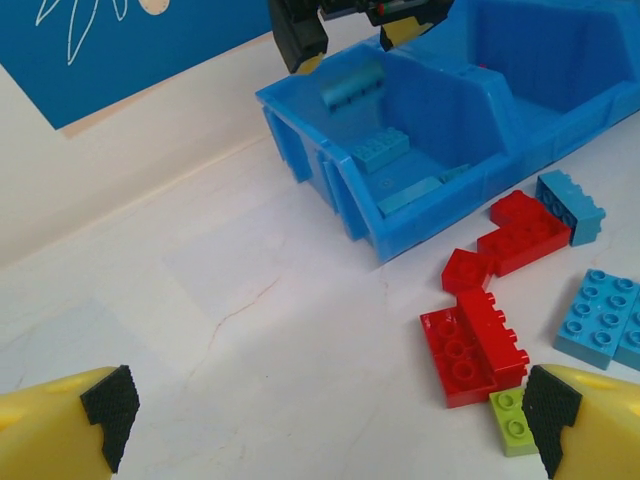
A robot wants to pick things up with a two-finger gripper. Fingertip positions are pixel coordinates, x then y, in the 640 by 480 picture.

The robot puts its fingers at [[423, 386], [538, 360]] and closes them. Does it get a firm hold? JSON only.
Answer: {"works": true}

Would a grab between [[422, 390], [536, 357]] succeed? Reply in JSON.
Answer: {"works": true}

